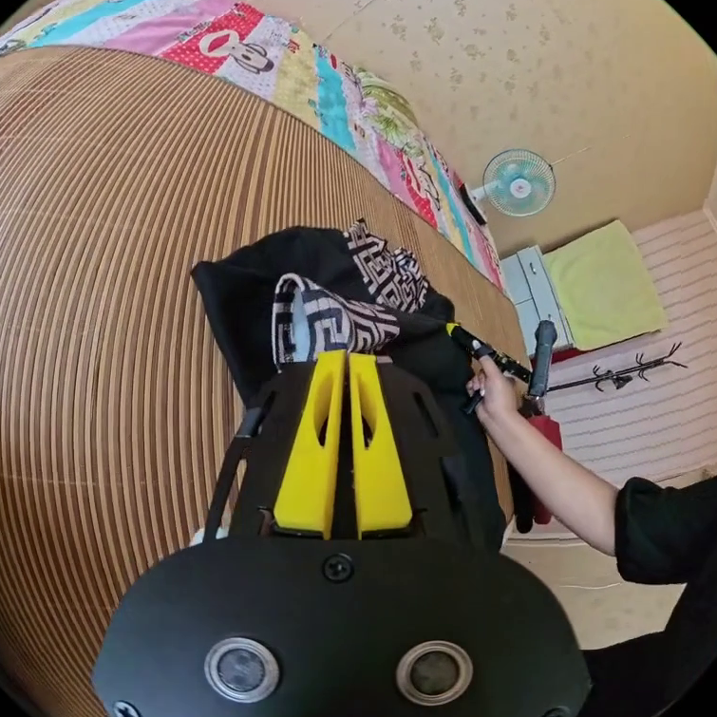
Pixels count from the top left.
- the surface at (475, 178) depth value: 138.7 cm
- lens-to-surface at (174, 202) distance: 19.5 cm
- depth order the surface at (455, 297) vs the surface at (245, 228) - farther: the surface at (455, 297)
